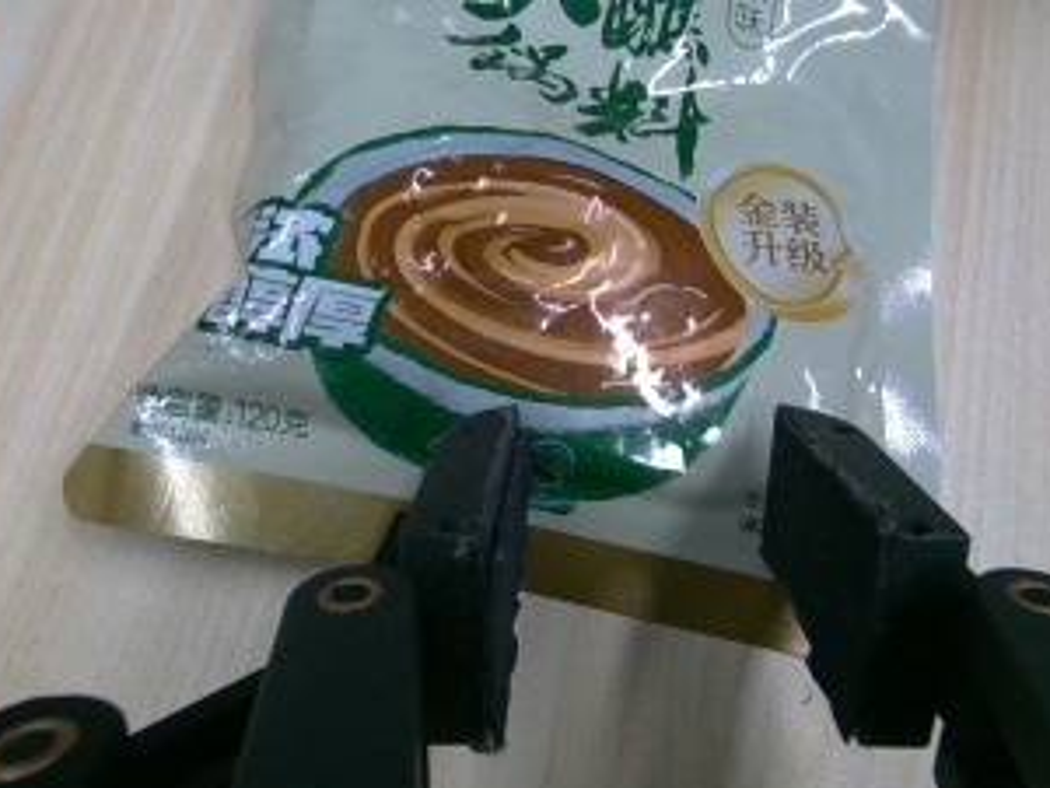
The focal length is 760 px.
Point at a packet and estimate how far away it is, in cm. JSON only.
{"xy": [582, 197], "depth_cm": 11.4}
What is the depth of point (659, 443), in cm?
10.8
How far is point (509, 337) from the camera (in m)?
0.106
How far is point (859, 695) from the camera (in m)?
0.072
